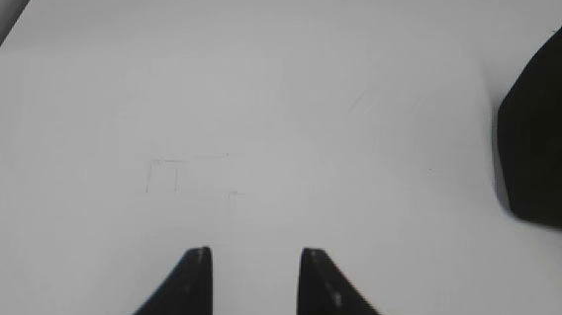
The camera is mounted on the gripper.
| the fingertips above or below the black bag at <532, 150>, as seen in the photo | below |
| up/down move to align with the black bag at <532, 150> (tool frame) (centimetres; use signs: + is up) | -5.9 |
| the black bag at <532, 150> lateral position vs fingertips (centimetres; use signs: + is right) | +22.0 |
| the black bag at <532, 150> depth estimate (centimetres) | 38.5 |
